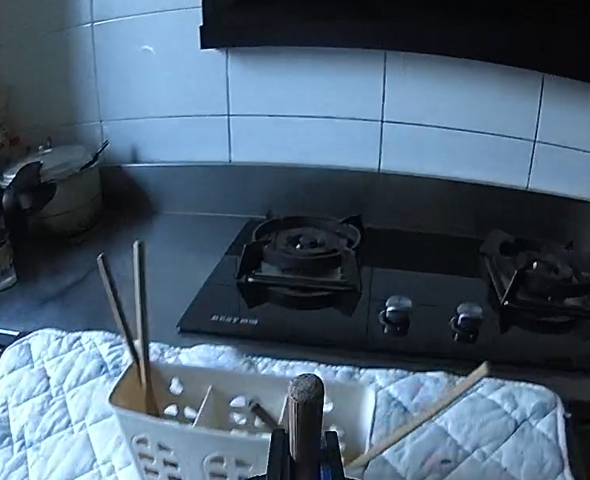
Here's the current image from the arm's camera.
Between the surface at (369, 11) and the surface at (32, 423), the distance is eighty-six centimetres.
Between the surface at (462, 186) and the surface at (205, 187), the distance is fifty-six centimetres.
Between the surface at (460, 403) and the surface at (367, 93), the distance is sixty-seven centimetres.
The camera sees the surface at (460, 403) at a depth of fifty-one centimetres.
The camera sees the surface at (205, 187) at a depth of one hundred nine centimetres.
